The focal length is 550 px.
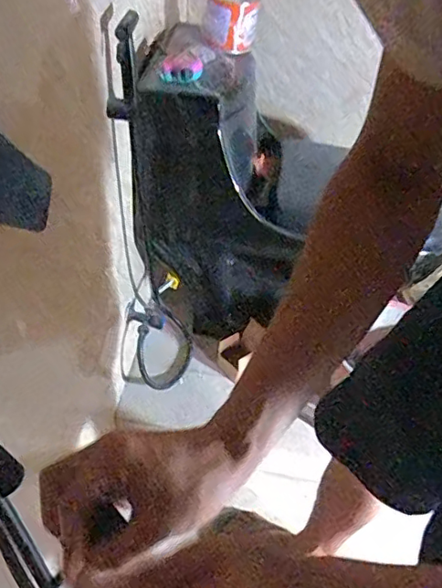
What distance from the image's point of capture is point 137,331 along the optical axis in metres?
1.225

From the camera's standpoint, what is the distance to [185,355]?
1290 millimetres

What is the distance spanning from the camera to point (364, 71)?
4.543ft

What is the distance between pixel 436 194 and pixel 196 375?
3.101ft

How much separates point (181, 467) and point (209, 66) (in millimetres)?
880

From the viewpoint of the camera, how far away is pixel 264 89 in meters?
1.337

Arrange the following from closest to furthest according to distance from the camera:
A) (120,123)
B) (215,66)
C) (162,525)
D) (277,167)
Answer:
1. (162,525)
2. (120,123)
3. (215,66)
4. (277,167)

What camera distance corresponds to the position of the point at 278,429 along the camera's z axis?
35.7 cm

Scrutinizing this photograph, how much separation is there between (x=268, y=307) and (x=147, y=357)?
32.4 cm

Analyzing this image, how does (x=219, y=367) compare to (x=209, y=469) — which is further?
(x=219, y=367)

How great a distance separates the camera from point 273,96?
1.349 m

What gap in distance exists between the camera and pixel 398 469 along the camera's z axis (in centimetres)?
65.9

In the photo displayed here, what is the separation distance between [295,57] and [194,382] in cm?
80.2

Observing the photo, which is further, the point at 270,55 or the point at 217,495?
the point at 270,55

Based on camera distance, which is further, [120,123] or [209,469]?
[120,123]

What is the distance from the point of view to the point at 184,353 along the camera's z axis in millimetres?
1290

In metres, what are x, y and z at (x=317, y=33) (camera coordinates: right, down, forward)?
(0.225, -0.610, 1.320)

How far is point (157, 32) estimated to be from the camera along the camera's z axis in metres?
1.101

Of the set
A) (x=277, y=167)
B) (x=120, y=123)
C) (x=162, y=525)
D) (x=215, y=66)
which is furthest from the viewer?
(x=277, y=167)

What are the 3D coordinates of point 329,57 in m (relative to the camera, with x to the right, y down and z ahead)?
(0.258, -0.563, 1.344)

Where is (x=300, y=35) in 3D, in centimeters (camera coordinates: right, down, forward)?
(18.5, -60.2, 131.1)

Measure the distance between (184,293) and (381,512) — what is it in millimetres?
629

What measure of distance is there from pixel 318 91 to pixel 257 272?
47.0 centimetres
